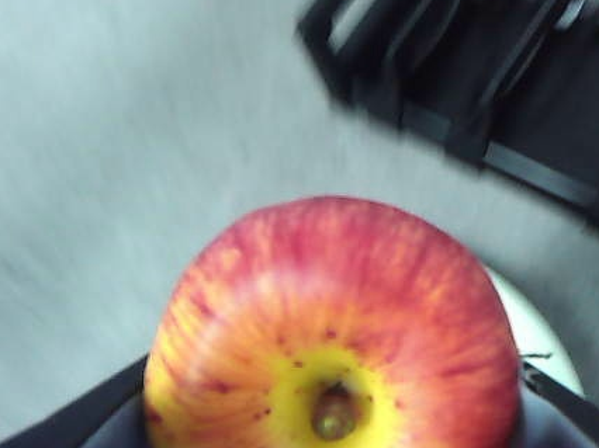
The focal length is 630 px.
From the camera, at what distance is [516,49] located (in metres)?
0.32

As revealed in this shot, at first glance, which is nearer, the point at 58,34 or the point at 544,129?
the point at 544,129

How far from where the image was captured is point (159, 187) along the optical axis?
0.41 metres

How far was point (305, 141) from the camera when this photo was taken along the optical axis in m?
0.39

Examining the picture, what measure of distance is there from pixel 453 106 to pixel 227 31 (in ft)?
0.57

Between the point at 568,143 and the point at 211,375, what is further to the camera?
the point at 568,143

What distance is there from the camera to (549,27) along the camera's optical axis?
13.52 inches

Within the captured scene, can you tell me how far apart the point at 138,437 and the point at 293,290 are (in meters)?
0.04

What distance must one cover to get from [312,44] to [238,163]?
9.0 cm

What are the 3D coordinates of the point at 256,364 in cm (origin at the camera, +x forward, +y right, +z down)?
(9.8, -0.7, 2.2)

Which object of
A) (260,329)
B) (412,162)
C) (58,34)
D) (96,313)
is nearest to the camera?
(260,329)

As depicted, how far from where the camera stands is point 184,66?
1.427 ft

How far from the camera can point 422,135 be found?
0.35m

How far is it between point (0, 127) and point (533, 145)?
360 millimetres

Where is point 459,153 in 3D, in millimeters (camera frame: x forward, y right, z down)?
(342, 87, -38)

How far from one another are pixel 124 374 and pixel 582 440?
7.7 cm

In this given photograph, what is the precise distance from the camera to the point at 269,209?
4.44 inches

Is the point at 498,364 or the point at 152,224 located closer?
the point at 498,364

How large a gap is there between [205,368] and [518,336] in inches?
8.80

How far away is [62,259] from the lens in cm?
40.7

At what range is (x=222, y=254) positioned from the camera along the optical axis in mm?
107

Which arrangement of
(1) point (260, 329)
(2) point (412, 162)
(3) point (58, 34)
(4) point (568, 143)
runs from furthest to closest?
(3) point (58, 34), (2) point (412, 162), (4) point (568, 143), (1) point (260, 329)

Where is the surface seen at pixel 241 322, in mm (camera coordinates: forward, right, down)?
(99, -9, 15)
